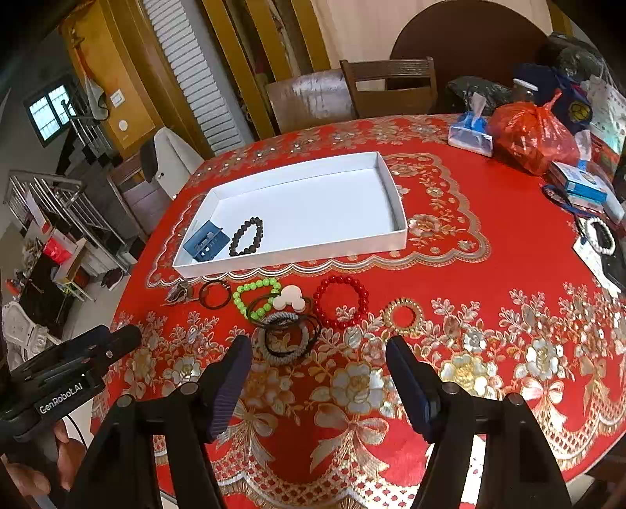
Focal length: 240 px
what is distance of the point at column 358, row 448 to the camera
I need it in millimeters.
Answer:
~171 millimeters
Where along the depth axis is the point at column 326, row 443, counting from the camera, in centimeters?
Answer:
~18.0 centimeters
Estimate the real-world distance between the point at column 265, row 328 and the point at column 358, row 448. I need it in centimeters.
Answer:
~15.6 centimeters
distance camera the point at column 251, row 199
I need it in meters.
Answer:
~0.423 meters
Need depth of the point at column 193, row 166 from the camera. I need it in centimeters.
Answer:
~83.8 centimeters
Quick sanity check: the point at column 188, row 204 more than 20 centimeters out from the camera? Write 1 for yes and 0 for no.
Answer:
1
